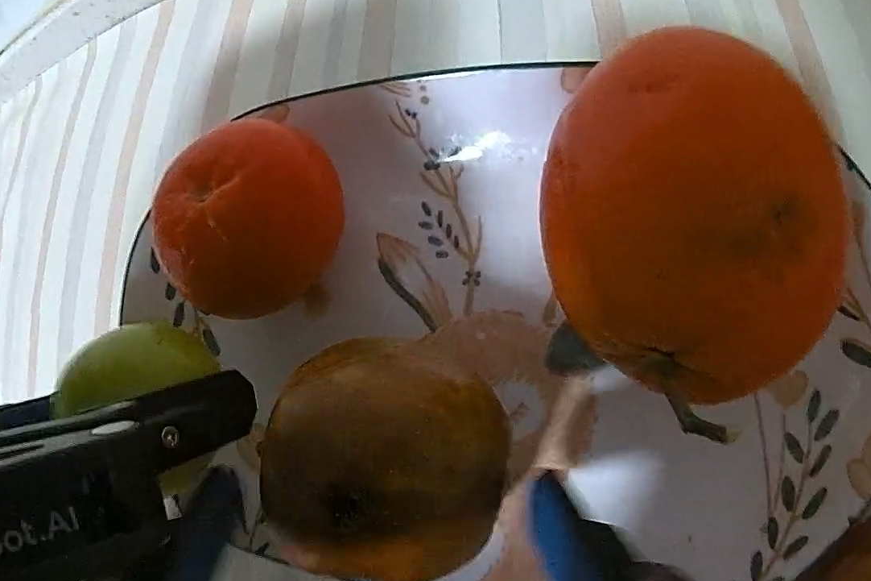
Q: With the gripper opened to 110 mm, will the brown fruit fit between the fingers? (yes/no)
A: yes
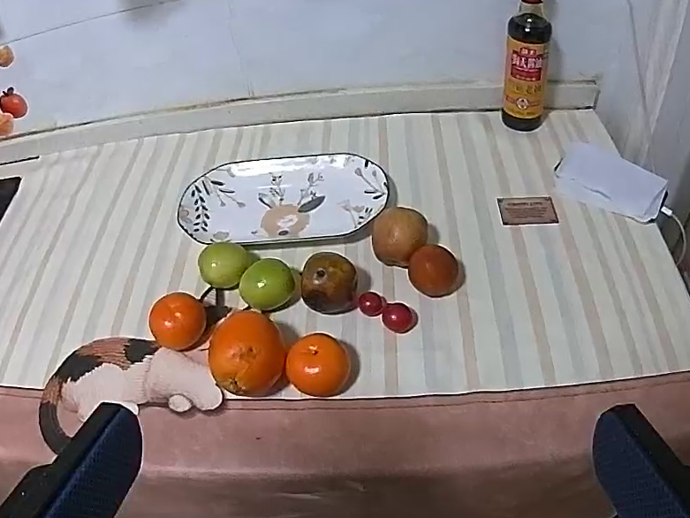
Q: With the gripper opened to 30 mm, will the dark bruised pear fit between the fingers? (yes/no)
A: no
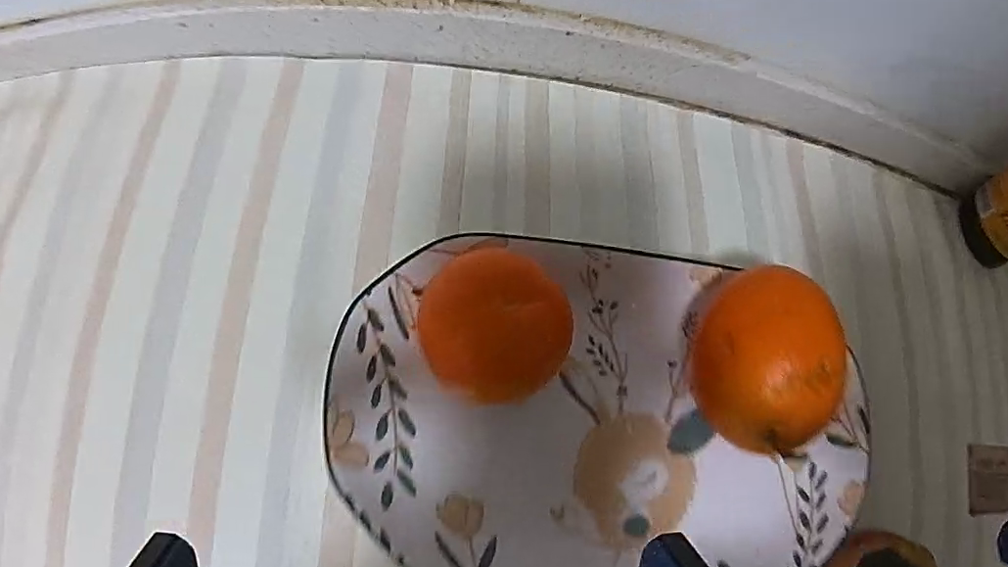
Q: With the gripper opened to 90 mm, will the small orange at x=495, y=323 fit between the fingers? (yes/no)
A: yes
